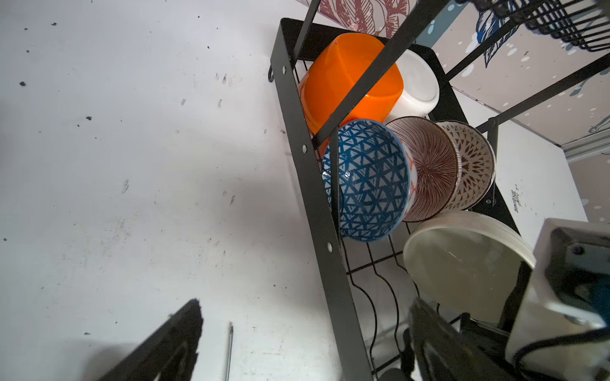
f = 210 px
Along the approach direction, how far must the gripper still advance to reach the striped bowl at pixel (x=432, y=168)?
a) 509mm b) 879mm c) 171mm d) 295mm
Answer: c
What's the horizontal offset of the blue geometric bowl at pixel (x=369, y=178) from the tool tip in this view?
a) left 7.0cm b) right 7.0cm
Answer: b
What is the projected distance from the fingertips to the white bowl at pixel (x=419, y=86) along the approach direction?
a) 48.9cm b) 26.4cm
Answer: b
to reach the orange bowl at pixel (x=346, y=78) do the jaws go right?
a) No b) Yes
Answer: b
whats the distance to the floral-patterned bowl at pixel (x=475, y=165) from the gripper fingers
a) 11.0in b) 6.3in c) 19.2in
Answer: a
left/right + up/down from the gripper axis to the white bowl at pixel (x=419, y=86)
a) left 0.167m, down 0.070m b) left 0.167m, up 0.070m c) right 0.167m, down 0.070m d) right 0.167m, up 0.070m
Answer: d
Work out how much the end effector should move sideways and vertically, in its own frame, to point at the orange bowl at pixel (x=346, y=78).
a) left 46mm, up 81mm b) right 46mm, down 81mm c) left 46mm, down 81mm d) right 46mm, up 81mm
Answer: d
